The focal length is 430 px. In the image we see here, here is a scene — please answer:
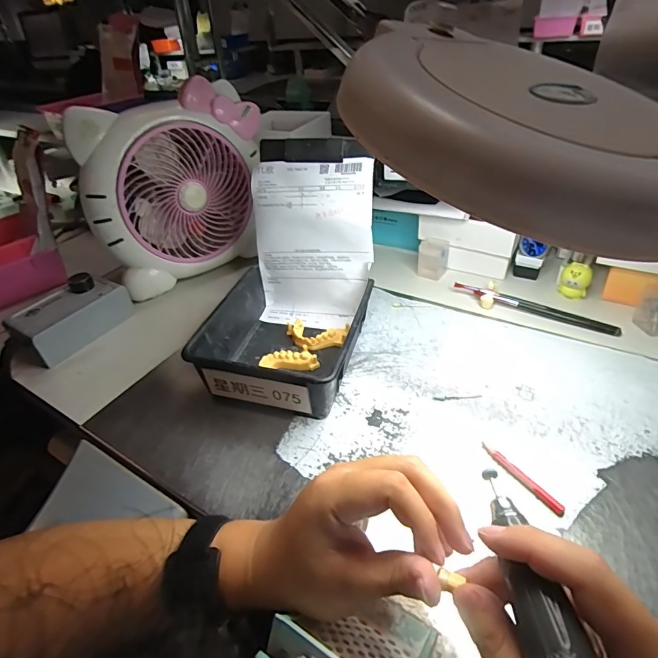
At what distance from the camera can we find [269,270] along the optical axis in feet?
1.80

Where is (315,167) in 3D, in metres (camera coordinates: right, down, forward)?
(-0.016, -0.188, 0.488)

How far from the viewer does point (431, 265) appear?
607mm

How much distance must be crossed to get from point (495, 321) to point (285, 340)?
0.864 ft

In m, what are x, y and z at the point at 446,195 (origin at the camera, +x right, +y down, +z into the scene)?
(0.053, -0.060, 0.190)

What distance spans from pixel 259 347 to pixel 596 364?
0.37 m

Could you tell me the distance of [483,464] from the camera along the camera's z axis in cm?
37.4

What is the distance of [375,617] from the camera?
28.5cm

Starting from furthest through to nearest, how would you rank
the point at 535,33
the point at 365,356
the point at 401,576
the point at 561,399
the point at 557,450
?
the point at 535,33, the point at 365,356, the point at 561,399, the point at 557,450, the point at 401,576

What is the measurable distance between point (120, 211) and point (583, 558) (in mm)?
579

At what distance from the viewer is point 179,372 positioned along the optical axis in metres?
0.49

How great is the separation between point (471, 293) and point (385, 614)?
0.40 m

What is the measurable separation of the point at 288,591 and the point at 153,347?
460mm

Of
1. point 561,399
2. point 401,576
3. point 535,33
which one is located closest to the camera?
point 401,576

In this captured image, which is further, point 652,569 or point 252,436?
point 252,436

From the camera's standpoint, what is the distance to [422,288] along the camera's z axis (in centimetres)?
60.0

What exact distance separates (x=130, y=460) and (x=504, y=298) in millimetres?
463

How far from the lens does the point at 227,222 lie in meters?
0.66

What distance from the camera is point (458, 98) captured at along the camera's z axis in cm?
20.1

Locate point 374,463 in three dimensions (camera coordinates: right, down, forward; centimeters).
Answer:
(2.7, 8.0, 25.6)

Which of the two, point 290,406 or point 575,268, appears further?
point 575,268

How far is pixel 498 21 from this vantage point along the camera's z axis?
1.777ft

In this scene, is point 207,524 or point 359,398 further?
point 359,398
